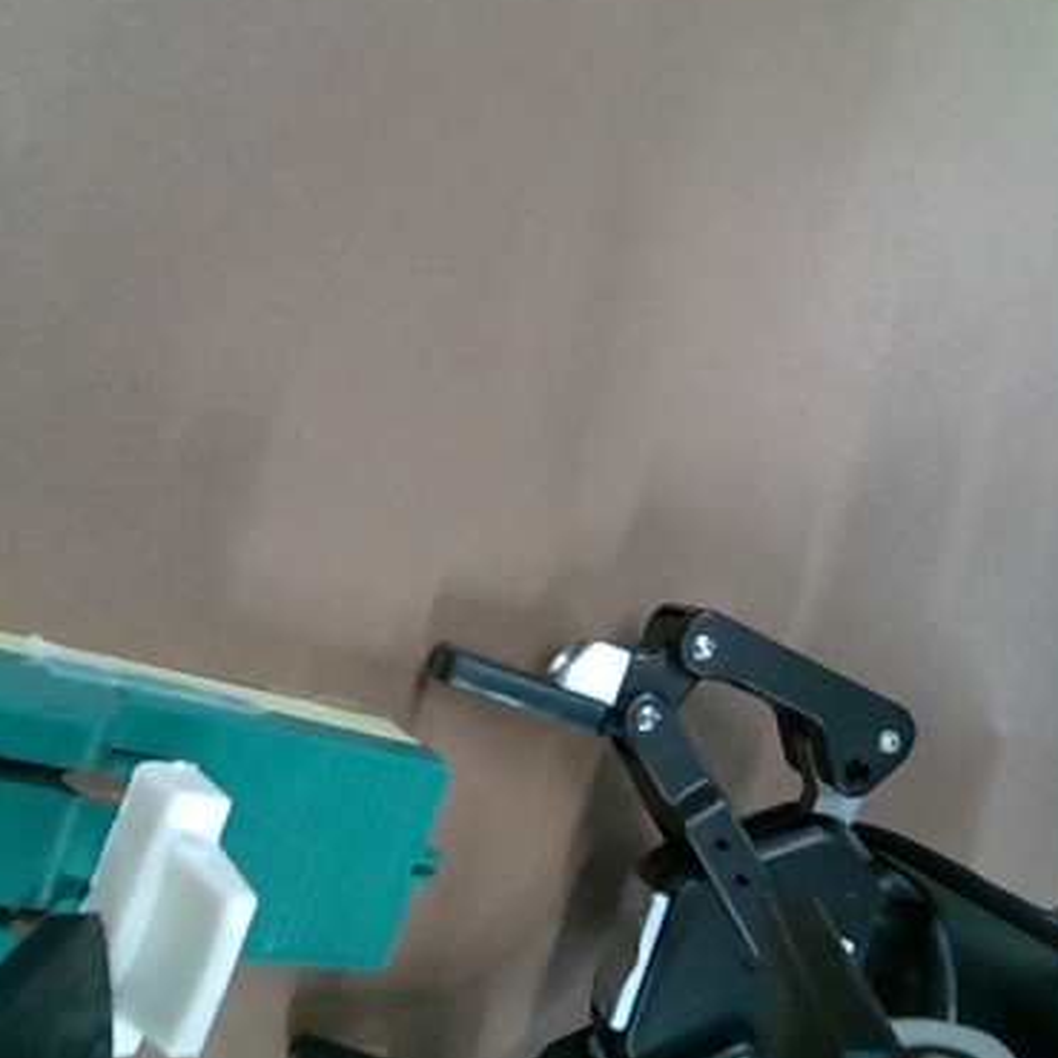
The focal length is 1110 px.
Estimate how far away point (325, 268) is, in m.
0.222
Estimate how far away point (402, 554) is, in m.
0.239
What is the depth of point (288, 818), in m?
0.200
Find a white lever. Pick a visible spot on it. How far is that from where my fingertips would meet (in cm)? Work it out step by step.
Where the fingertips would meet: pixel (435, 916), depth ≈ 16.4 cm
White lever: pixel (173, 910), depth ≈ 14.3 cm
Forward = object depth − fingertip depth = 14.3 − 16.4 = -2.1 cm
Right of the fingertips ≈ -3.3 cm
Down from the fingertips ≈ -0.8 cm
Distance = √(forward² + right² + down²) = √((-2.1)² + (-3.3)² + (-0.8)²) = 4.0 cm
